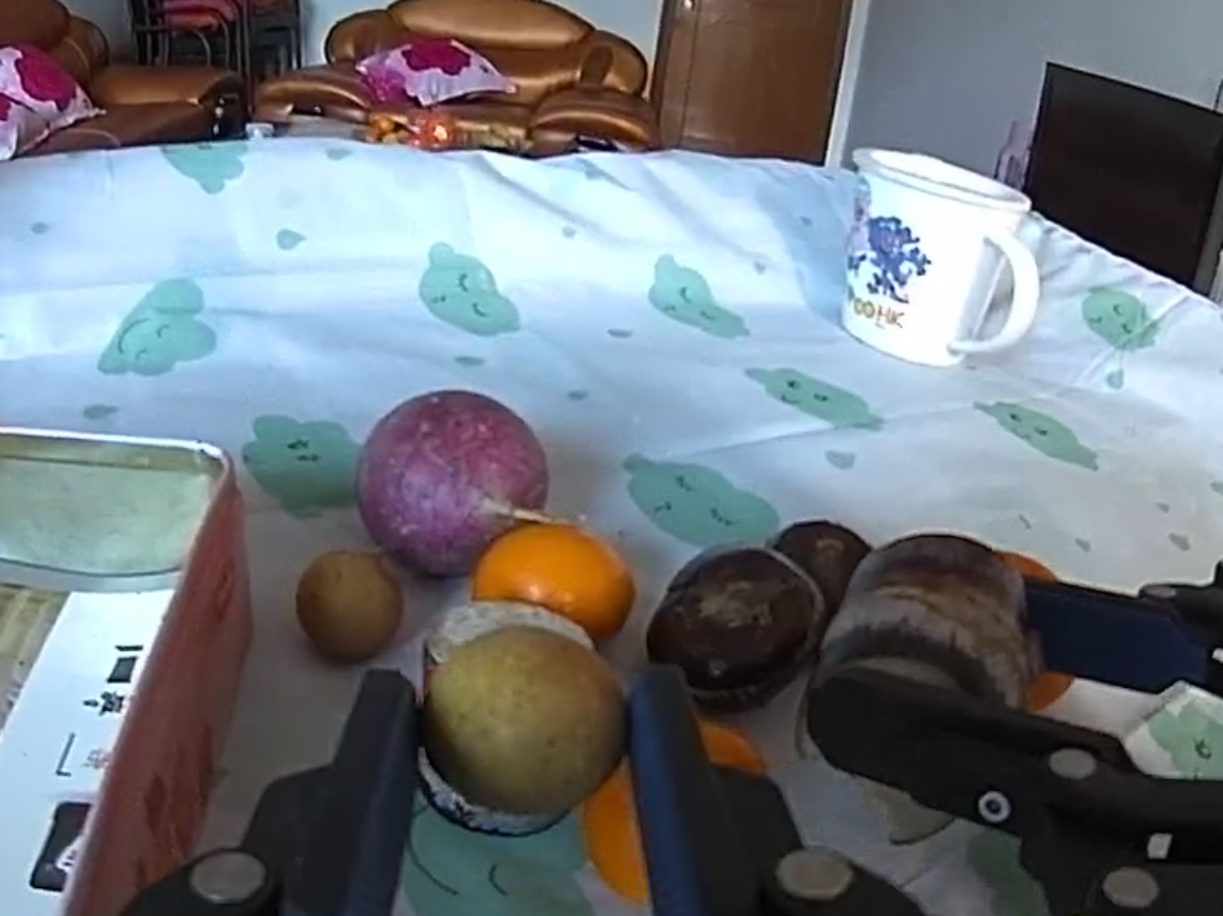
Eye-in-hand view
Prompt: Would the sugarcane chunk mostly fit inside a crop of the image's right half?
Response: yes

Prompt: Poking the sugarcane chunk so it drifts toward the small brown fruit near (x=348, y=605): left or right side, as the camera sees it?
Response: right

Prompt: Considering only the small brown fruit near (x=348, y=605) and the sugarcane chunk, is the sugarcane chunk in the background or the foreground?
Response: the foreground

